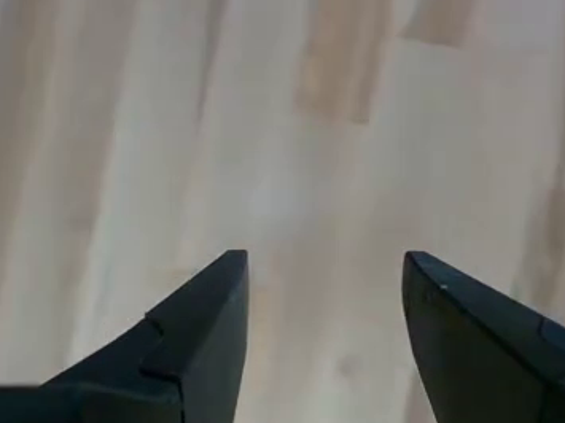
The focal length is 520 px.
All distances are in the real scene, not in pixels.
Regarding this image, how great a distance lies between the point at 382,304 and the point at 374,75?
0.390ft

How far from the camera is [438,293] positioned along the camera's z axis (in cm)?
8.8

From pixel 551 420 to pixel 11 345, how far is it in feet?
0.929

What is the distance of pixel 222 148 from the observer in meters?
0.273

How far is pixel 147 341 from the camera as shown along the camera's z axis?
0.068 metres

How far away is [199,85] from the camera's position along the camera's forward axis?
275 millimetres

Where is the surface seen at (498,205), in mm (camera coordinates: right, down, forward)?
(111, -3, 263)

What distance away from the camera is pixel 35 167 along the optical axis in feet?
0.917

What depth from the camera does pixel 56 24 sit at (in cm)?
28.0

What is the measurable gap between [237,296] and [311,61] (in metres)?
0.206

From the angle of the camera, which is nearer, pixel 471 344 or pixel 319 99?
pixel 471 344

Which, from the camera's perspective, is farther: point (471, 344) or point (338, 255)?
point (338, 255)

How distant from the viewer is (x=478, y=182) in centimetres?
26.4

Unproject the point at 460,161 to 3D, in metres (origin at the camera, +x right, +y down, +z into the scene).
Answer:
(0.092, -0.026, 0.265)

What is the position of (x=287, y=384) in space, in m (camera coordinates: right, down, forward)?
(0.003, 0.088, 0.269)

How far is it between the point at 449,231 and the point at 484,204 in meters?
0.023

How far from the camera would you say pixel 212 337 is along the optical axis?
71 millimetres

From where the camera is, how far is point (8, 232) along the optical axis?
280 mm

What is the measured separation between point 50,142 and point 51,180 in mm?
21

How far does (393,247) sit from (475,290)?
18.1 cm
